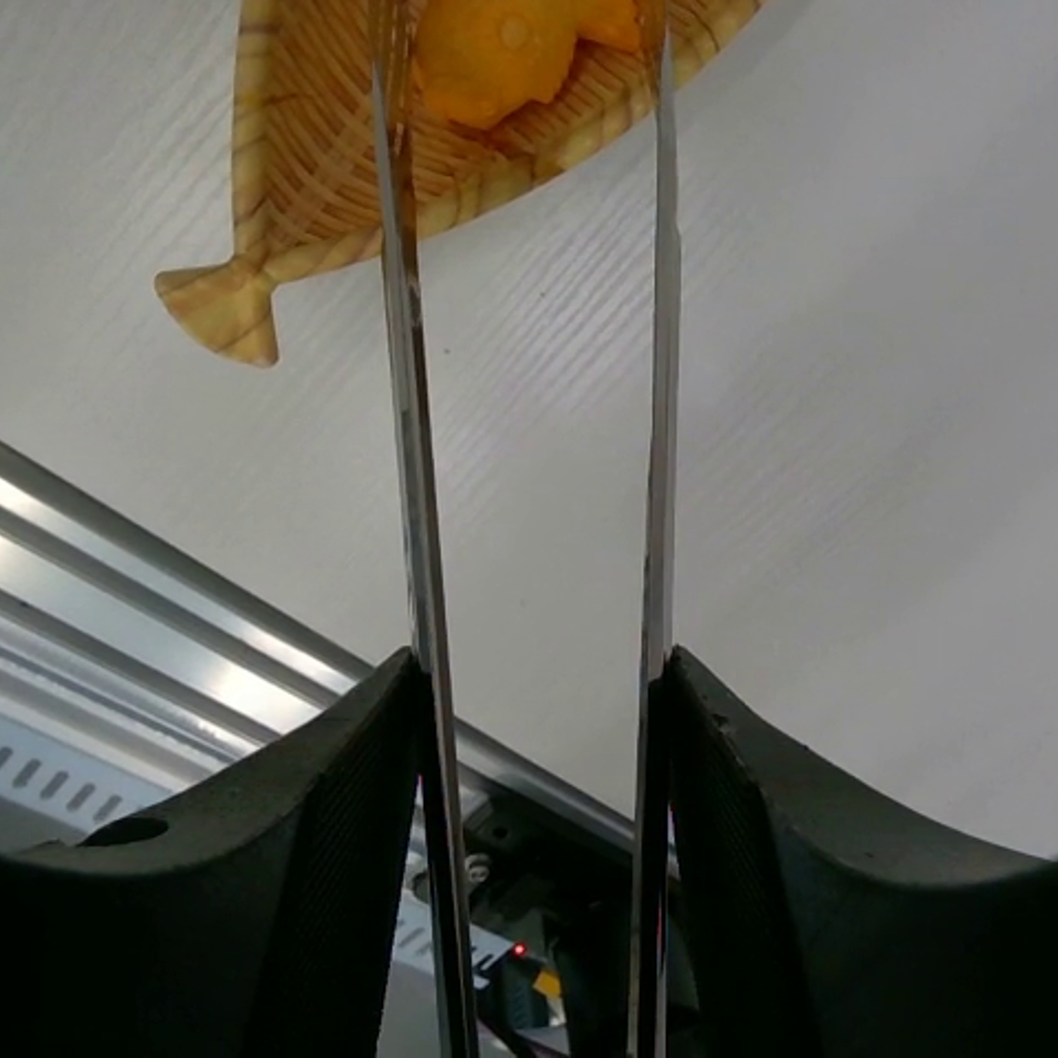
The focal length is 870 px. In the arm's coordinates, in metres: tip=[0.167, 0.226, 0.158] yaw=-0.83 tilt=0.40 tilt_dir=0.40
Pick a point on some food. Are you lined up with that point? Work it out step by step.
Food: pixel (494, 56)
Where the gripper would land: (479, 378)
Error right in the picture ≈ 0.004 m
Error up in the picture ≈ 0.092 m
Picture right, in the arm's axes = (cos(yaw), sin(yaw)) = (cos(-0.83), sin(-0.83)) = (0.675, -0.738)
Picture up, in the arm's axes = (-sin(yaw), cos(yaw)) = (0.738, 0.675)
Move = error right × picture right + error up × picture up = 0.004 × (0.675, -0.738) + 0.092 × (0.738, 0.675) = (0.071, 0.059) m
Goal = tip + move = (0.167, 0.226) + (0.071, 0.059) = (0.238, 0.285) m
Length of the move = √(0.071² + 0.059²) = 0.092 m
Lined up (within 0.02 m)? 0.092 ≥ 0.02, so no
